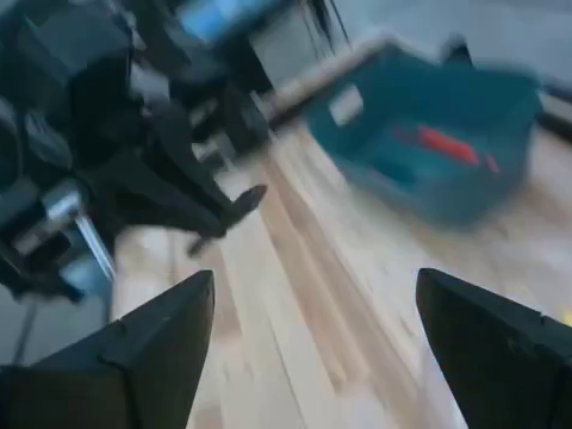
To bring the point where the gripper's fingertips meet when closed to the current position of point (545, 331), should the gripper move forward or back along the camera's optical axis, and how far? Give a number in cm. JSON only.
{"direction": "back", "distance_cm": 4.2}

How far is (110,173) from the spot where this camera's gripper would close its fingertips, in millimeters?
157

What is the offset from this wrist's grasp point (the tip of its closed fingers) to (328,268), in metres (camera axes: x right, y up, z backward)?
(0.049, -0.055, -0.422)

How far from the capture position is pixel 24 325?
7.701 ft

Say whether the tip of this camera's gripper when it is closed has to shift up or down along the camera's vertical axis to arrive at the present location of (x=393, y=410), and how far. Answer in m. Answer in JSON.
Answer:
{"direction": "down", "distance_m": 0.173}

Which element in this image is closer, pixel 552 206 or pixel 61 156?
pixel 61 156

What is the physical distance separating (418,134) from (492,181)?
8.48 inches

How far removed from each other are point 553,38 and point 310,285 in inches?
84.79

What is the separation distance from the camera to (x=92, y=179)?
0.214 m

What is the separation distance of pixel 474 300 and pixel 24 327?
9.455 feet

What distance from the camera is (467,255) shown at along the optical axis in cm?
45.2

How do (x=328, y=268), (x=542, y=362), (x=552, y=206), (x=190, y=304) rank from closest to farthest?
(x=542, y=362) < (x=190, y=304) < (x=552, y=206) < (x=328, y=268)

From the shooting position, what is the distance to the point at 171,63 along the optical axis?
1.896ft

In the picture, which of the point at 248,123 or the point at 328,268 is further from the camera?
the point at 248,123

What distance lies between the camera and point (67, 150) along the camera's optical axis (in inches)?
8.93

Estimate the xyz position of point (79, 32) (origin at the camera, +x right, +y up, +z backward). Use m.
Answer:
(-0.106, 0.093, -0.194)

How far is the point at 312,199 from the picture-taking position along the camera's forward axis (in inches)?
25.22

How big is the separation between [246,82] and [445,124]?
0.722m

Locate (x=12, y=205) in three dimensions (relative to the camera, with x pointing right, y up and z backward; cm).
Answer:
(-14.8, 0.5, -20.5)

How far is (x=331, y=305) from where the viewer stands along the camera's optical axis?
1.606ft

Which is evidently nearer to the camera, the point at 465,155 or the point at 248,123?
the point at 465,155

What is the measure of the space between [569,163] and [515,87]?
0.115m

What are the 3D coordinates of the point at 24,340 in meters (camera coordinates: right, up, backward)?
(-1.553, -0.746, -2.237)

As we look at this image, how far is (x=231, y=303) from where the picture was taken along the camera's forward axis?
57.0 cm

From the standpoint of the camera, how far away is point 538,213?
0.447m

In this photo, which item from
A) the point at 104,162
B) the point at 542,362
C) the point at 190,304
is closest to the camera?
the point at 542,362

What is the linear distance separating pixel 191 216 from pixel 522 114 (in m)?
0.361
